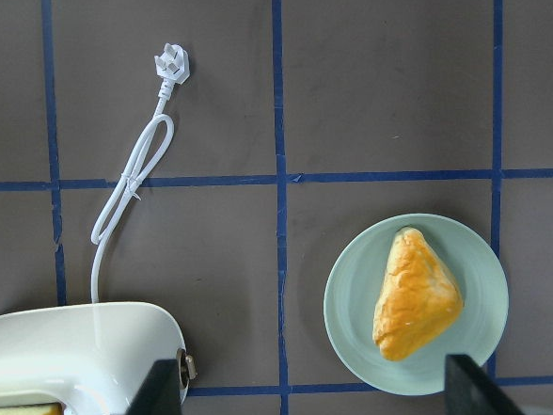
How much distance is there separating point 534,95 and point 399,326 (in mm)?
289

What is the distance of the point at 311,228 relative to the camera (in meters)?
0.480

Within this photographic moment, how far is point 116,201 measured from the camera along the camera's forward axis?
18.67 inches

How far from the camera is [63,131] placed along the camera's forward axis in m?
0.468

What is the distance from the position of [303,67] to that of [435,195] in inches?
7.91

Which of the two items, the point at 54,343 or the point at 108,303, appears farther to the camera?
the point at 108,303

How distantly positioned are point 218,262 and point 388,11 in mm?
326

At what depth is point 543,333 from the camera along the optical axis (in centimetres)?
49.3

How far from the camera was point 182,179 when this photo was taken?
0.473 meters

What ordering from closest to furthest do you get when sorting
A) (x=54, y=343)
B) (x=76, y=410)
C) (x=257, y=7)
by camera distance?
(x=76, y=410) < (x=54, y=343) < (x=257, y=7)

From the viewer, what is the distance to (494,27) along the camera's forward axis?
1.513 feet

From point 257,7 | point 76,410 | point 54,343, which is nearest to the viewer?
point 76,410

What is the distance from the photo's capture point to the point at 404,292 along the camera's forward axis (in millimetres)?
440

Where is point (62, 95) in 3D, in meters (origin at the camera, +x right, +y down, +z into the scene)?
(-0.229, -0.120, 0.465)

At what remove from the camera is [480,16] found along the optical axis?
460 mm

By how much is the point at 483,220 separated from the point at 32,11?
53.5cm

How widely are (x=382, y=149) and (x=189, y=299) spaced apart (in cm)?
27.0

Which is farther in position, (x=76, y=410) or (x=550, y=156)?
(x=550, y=156)

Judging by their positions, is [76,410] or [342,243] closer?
[76,410]

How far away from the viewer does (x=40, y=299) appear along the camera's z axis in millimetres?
484

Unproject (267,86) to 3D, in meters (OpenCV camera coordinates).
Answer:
(-0.010, -0.130, 0.465)

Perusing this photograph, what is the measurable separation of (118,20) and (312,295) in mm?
363

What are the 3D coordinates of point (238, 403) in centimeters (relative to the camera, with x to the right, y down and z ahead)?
(-4.3, 22.3, 49.6)
